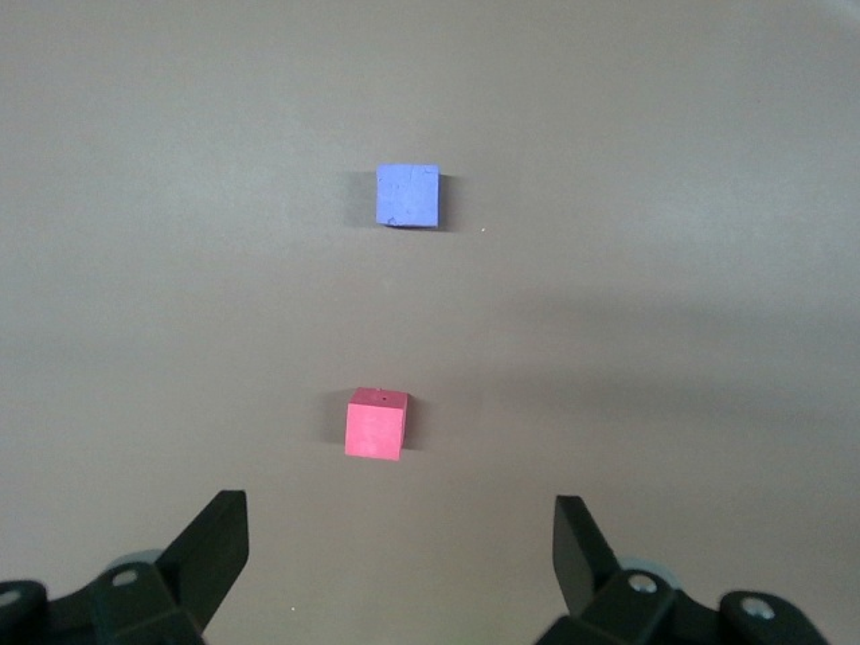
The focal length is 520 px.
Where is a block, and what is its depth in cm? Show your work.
Pixel: (374, 410)
Opposite edges: (371, 458), (379, 390)
Apparent size = √((379 − 371)² + (458 − 390)²) = 68 px
True size ≈ 7.7 cm
Distance = focal length × true size / apparent size = 520 × 7.7 / 68 = 58.9 cm
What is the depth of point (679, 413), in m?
0.61
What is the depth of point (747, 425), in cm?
60.9
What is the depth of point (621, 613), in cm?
9.5
